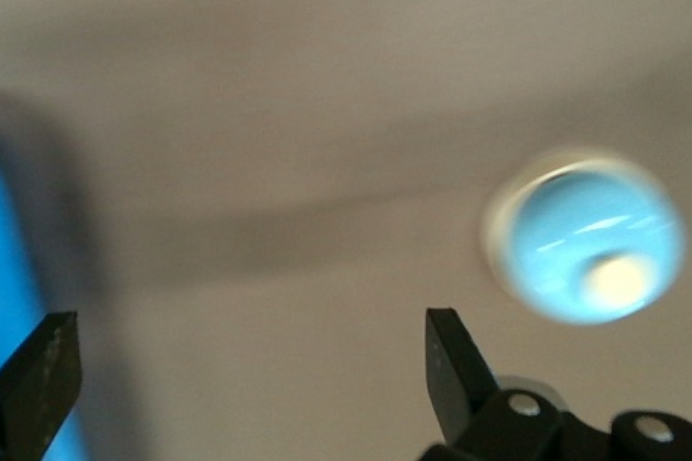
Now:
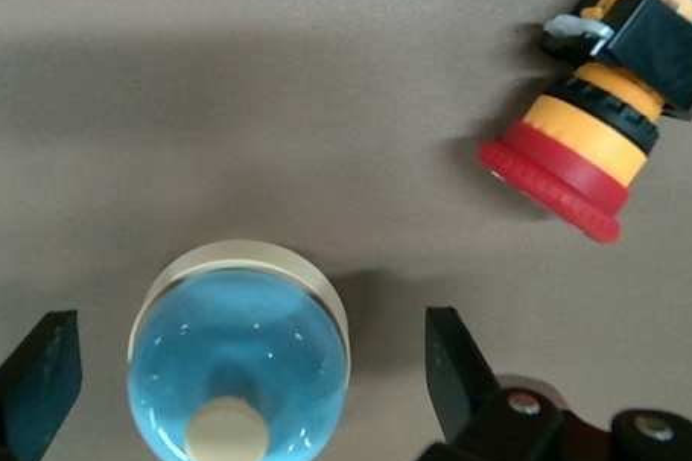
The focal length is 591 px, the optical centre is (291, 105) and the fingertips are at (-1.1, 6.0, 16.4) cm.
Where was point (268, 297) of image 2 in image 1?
[619, 197]
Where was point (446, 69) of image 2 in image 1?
out of view
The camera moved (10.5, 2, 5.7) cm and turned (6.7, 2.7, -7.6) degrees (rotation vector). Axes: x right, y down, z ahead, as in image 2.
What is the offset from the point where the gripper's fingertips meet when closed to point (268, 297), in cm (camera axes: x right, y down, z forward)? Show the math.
Match in image 1: (619, 197)
Lens distortion: small
Corrected for the turn = (619, 197) rotated by (-6.7, -2.7, 7.6) degrees = (573, 308)
Disparity in x = 573 - 268 = 305 px
Pixels from centre = 573 - 291 = 282 px
Depth = (focal length * move right - pixels from centre * move ahead) / disparity = (591 * 10.5 - 282 * 5.7) / 305 = (6205.5 - 1607.4) / 305 = 4598.1 / 305 = 15.1 cm
Right of the camera = (x - centre x) * depth / focal length = (268 - 291) * 15.1 / 591 = -0.6 cm
Down from the camera = (y - centre y) * depth / focal length = (297 - 105) * 15.1 / 591 = 4.9 cm
Offset = (right, down, depth) - fingertips = (-0.6, 4.9, 15.1) - (-1.1, 6.0, 16.4) = (0.5, -1.1, -1.3) cm
Would the fingertips close on that exact spot? maybe
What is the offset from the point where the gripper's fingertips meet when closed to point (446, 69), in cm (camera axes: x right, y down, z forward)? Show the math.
Match in image 1: out of view, so can't triangulate
Estimated depth ≈ 15.9 cm
Right of the camera = (x - centre x) * depth / focal length = (446 - 291) * 15.9 / 591 = 4.2 cm
Down from the camera = (y - centre y) * depth / focal length = (69 - 105) * 15.9 / 591 = -1.0 cm
Offset = (right, down, depth) - fingertips = (4.2, -1.0, 15.9) - (-1.1, 6.0, 16.4) = (5.3, -7.0, -0.5) cm
Would the fingertips close on that exact spot? no
